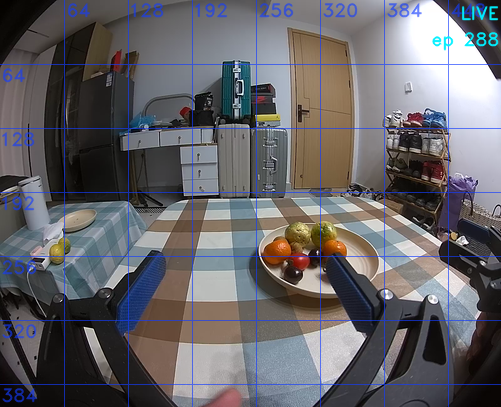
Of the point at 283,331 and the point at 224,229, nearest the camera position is the point at 283,331.
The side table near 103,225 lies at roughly 0.6 meters from the camera.
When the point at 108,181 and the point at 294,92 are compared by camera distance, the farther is the point at 294,92.
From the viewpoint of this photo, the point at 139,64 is 2.0 meters away.
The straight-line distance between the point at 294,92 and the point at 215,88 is 1.1 meters.
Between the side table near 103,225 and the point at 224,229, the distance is 0.6 meters.
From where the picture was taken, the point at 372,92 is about 2.2 meters away.
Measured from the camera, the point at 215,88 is 2.3 meters away.
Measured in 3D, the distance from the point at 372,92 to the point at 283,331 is 3.3 meters.
